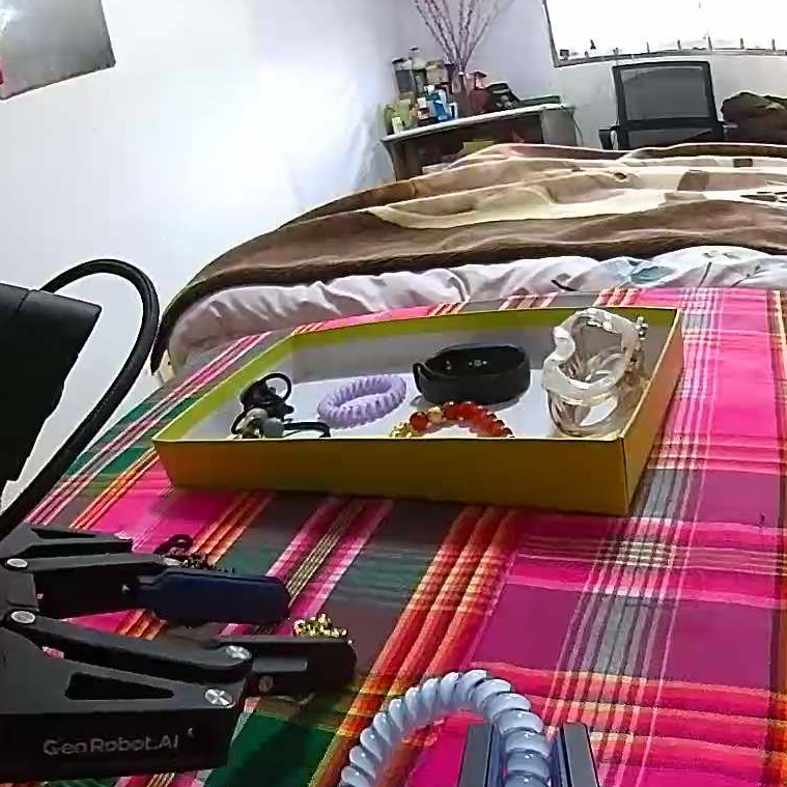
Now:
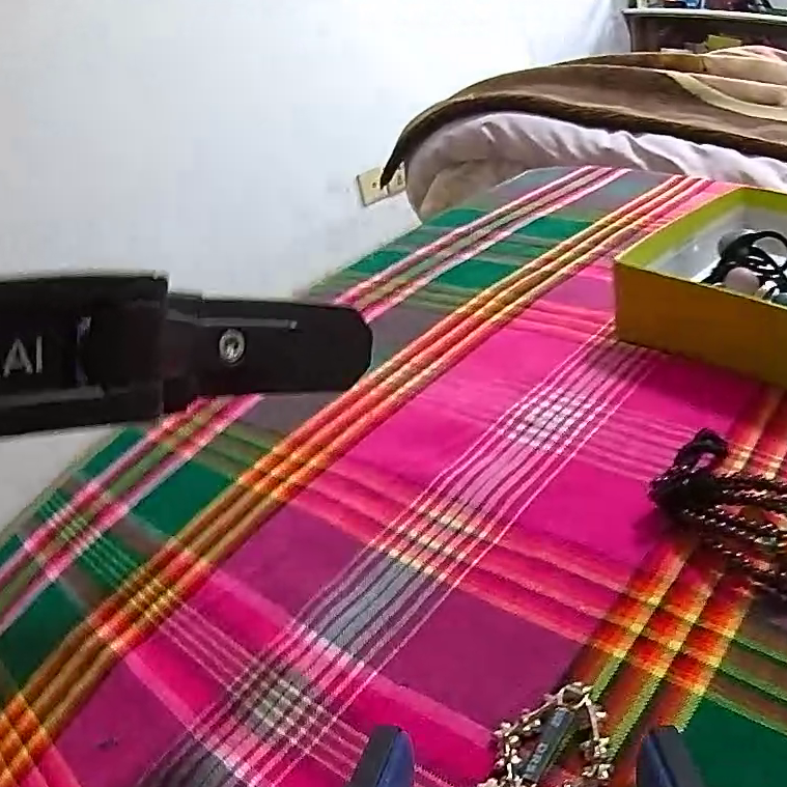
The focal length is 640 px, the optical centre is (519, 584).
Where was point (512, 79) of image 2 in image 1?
[237, 253]
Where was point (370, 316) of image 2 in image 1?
[60, 507]
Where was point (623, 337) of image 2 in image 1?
[178, 485]
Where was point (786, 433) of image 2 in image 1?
[233, 520]
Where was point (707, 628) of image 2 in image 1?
hidden
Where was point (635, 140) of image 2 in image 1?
[326, 287]
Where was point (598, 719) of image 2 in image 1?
hidden
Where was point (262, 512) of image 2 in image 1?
out of view
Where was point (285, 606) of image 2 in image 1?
out of view
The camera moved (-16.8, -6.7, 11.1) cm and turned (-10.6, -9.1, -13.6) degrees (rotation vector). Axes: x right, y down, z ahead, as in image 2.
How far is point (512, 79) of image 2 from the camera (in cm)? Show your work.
Same point in image 1: (237, 253)
Lens distortion: too large to triangulate
Depth ~ 71.1 cm
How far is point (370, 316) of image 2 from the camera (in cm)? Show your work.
Same point in image 1: (60, 507)
Lens distortion: too large to triangulate
Depth ~ 28.1 cm
